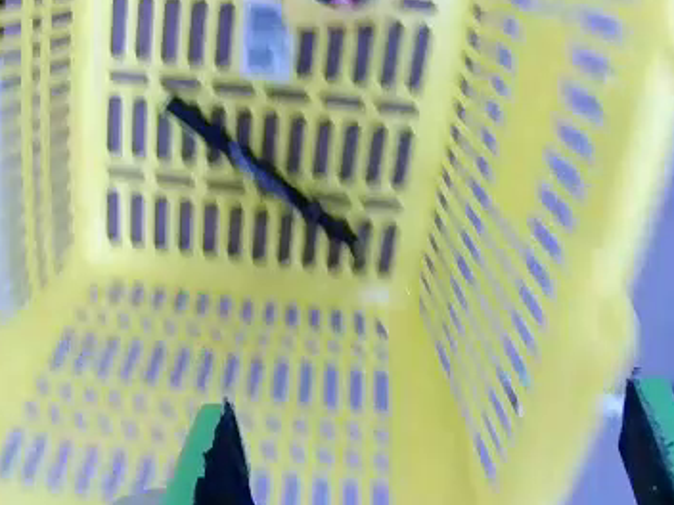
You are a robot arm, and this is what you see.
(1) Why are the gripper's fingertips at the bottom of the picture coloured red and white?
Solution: The fingertips are not red and white; they are green and black.
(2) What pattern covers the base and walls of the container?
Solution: Rows of slots and small holes
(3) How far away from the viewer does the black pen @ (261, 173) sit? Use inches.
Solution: 13.8 inches
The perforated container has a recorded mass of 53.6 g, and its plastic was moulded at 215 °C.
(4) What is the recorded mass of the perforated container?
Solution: 53.6 g
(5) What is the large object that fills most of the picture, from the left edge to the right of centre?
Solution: It is a yellow plastic basket.
